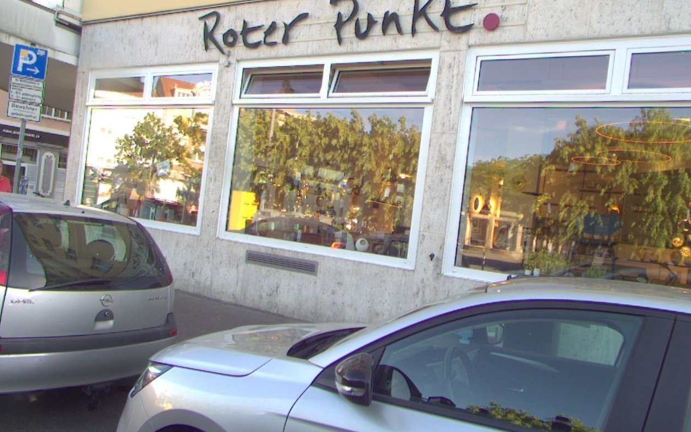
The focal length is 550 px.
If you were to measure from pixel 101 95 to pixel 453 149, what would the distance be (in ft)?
23.5

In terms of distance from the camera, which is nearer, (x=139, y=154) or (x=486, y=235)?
(x=139, y=154)

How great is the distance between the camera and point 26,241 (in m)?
3.43

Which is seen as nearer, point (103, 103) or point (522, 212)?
point (103, 103)

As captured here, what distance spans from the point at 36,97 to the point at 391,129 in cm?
739

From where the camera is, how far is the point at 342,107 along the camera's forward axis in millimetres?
7293

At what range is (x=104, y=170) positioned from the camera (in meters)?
10.3

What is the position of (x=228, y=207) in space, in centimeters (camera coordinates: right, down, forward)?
(-178, -12, 824)

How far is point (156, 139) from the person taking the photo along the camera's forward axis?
11544 millimetres

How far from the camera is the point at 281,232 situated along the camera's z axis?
9.00 m

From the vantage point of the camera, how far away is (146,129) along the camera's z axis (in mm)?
11312

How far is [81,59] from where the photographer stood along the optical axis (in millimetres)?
10233

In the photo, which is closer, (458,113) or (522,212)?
(458,113)

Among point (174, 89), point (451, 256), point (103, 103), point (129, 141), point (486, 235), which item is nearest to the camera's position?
point (451, 256)

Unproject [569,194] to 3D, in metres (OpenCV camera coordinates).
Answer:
(7.62, -0.69, 18.58)

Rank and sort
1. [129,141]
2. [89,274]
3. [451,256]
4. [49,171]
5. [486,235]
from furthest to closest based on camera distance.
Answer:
[49,171] > [486,235] > [129,141] > [451,256] > [89,274]

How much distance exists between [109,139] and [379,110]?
5.93 metres

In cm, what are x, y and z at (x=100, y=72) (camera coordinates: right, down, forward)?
(-447, -251, 1003)

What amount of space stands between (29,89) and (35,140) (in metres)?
20.3

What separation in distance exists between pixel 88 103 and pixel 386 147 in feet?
20.3

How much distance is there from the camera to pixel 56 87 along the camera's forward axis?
12.7m

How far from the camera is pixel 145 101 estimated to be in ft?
30.6

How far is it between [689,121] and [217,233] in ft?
20.3
